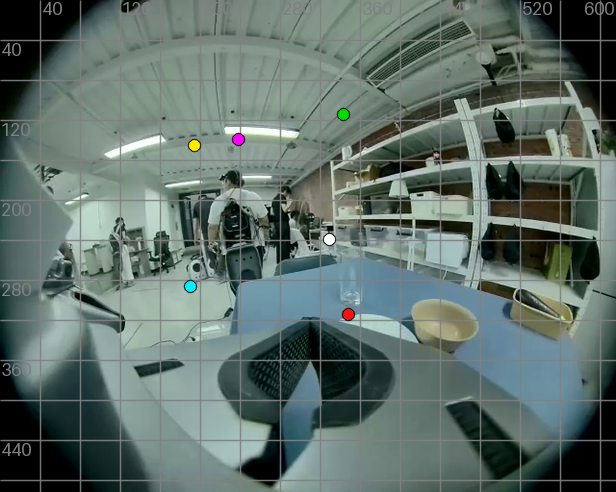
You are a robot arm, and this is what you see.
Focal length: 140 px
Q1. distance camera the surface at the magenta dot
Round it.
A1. It's 2.2 meters away.

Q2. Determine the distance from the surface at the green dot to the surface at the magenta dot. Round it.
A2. Roughly 2.0 meters.

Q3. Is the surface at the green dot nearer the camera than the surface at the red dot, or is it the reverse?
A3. That's the surface at the red dot.

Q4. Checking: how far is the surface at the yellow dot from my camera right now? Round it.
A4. It's 1.9 meters away.

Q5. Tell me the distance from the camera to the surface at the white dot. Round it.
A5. 2.9 meters or so.

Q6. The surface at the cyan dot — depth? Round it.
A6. Somewhere near 2.2 meters.

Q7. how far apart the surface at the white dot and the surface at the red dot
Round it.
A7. I'd say 2.6 meters.

